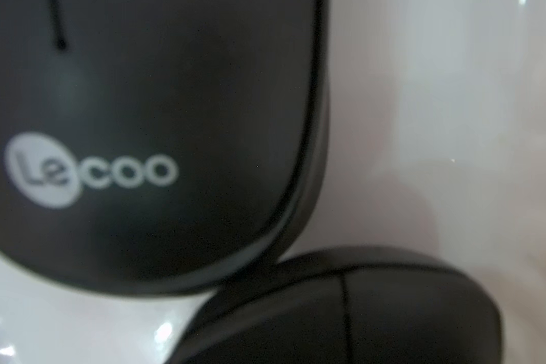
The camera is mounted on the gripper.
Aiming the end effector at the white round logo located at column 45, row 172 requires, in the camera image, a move up.
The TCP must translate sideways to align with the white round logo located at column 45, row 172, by 3 centimeters left.
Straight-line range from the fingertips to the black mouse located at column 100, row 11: 9 centimeters.
